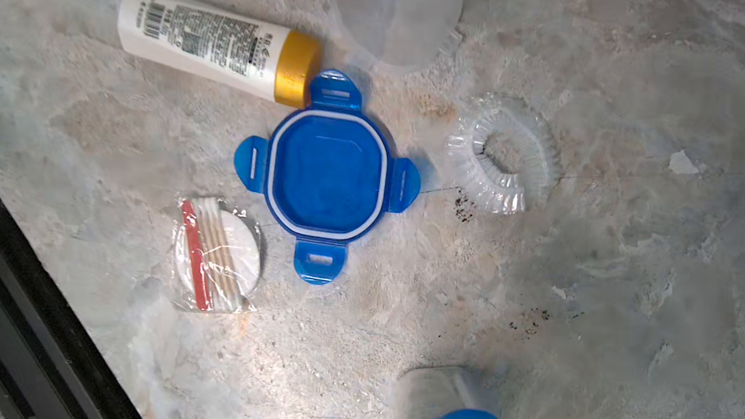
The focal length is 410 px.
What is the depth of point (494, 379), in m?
0.28
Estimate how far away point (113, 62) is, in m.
0.28
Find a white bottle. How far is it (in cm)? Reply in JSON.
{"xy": [237, 50], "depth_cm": 25.3}
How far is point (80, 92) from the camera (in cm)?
28.0
